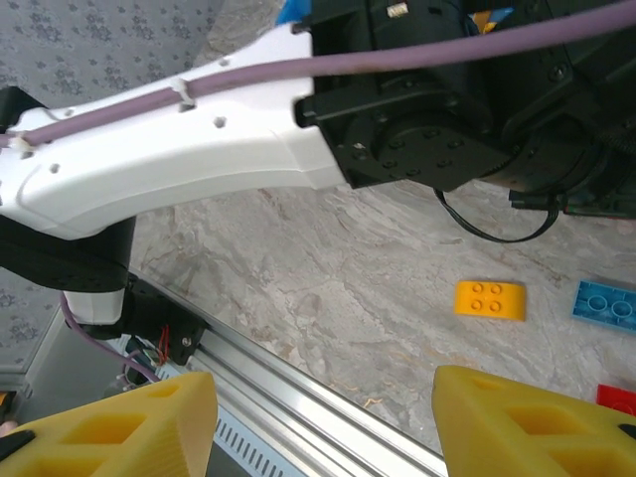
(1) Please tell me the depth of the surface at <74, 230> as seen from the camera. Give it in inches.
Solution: Estimated at 8.8 in.
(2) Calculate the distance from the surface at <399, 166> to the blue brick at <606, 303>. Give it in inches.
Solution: It's about 10.2 in.
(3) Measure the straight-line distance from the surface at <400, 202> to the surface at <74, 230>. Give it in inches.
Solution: Somewhere around 13.2 in.
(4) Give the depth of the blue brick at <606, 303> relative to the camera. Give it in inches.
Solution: About 12.1 in.
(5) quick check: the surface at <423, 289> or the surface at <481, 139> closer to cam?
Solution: Closer: the surface at <481, 139>
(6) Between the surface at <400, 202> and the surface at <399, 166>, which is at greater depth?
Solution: The surface at <400, 202> sits farther back.
